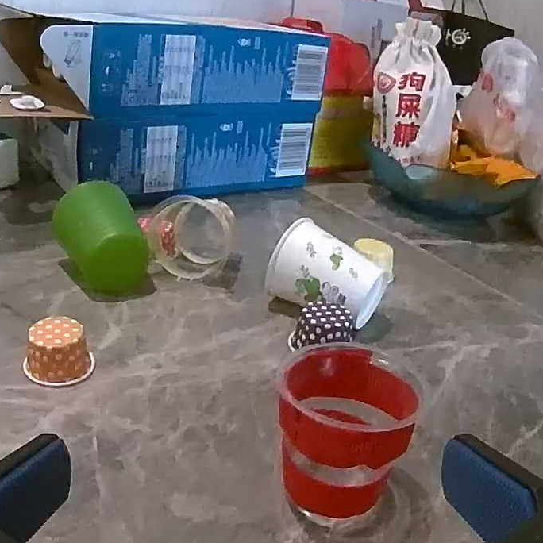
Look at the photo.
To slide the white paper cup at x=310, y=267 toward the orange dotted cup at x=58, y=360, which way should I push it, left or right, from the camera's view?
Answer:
left
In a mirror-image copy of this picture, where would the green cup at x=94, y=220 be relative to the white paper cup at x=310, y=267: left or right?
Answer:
right
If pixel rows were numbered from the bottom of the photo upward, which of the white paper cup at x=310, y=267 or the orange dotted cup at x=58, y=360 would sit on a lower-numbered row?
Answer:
the orange dotted cup
